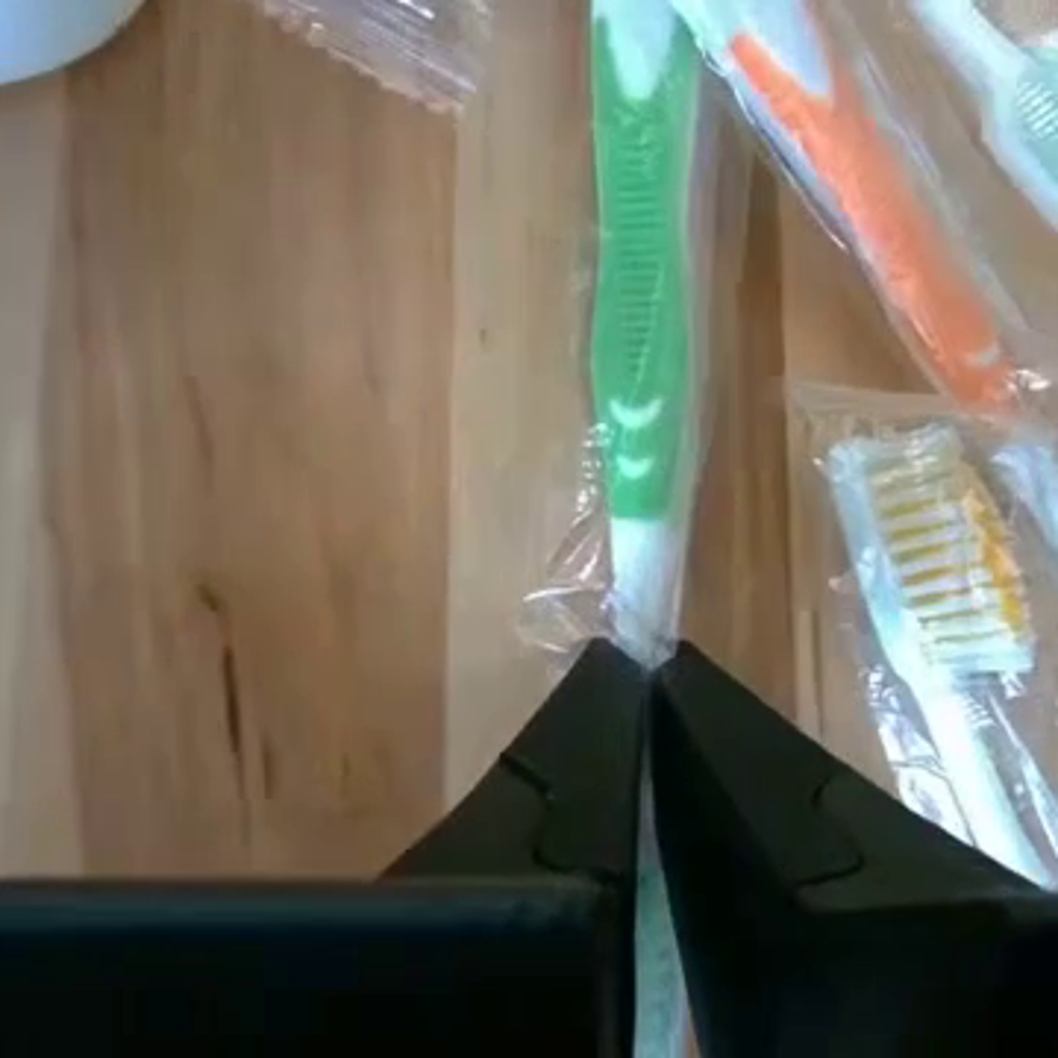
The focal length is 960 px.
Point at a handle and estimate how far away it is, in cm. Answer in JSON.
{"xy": [830, 130], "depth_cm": 11.3}
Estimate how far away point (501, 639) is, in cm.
10.1
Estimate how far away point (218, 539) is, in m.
0.095
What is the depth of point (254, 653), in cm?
9.4
